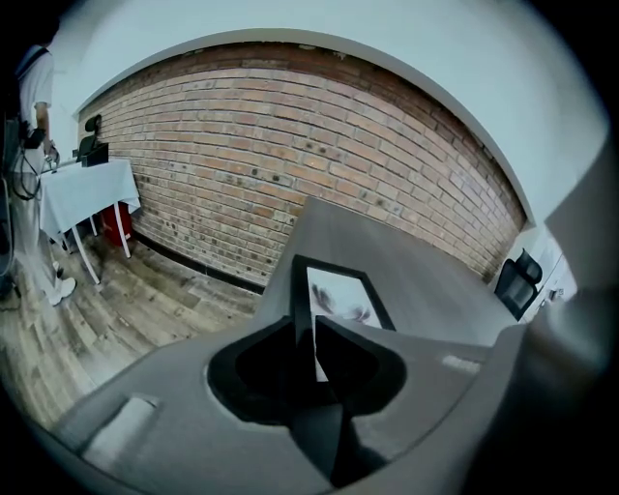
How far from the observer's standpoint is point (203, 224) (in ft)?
2.62

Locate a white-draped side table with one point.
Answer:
(82, 189)

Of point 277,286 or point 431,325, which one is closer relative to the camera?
point 277,286

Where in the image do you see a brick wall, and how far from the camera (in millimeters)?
(291, 136), 564 millimeters

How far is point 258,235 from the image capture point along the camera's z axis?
80.8cm

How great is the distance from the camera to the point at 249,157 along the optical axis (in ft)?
2.01

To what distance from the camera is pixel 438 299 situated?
10.00 inches

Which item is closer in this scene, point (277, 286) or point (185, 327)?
point (277, 286)

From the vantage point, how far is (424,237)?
2.414 feet

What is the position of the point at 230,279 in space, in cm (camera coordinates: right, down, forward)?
(-57.7, 24.8, 99.8)

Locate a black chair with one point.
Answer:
(517, 281)

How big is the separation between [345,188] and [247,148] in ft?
1.68

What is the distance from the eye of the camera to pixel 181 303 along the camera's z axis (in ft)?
2.49

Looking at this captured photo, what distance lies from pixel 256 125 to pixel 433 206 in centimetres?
99.3

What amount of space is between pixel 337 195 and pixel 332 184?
0.06 metres

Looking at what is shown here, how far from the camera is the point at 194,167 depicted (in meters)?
0.64

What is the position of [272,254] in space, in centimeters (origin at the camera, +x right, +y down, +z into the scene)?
(-21.8, 5.0, 86.3)

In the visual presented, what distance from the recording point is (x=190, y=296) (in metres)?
0.82

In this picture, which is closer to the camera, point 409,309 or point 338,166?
point 409,309

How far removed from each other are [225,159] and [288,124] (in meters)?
0.35
